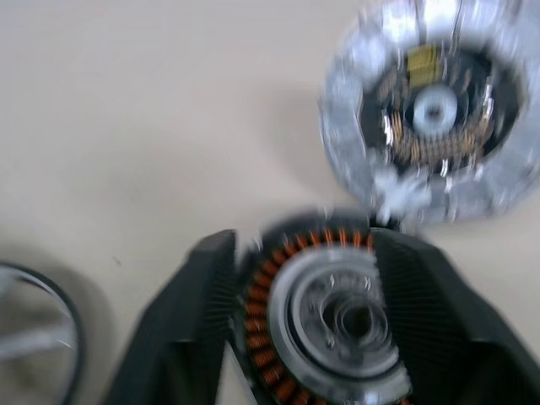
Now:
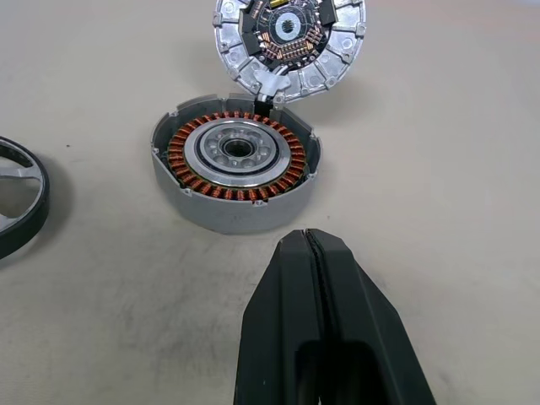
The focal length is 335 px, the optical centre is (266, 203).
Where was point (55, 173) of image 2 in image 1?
[97, 314]
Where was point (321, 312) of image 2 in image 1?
on the gripper
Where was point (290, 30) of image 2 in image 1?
[439, 120]
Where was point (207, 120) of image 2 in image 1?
[301, 247]
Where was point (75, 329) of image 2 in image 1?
out of view
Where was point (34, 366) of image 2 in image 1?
out of view
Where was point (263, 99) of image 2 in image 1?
[385, 221]
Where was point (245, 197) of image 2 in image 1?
out of view
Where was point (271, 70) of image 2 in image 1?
[401, 178]
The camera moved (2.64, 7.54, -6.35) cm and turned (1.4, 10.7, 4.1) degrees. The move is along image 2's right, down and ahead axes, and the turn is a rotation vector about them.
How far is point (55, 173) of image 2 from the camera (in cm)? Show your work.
Match in image 1: (97, 314)
Lens distortion: small
Without the rotation = (97, 314) rotated by (-1.4, -10.7, -4.1) degrees = (17, 353)
Shift in y = 353 − 173 = 180 px
Pixels from centre = 353 − 203 = 150 px
Depth = (focal length × move down − pixels from centre × move ahead) ÷ shift = (335 × 7.54 − 150 × (-6.35)) ÷ 180 = (2525.9 − (-952.5)) ÷ 180 = 3478.4 ÷ 180 = 19.3 cm
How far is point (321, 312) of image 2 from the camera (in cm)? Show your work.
Match in image 1: it moves with the camera, so can't triangulate
Depth ≈ 6.5 cm
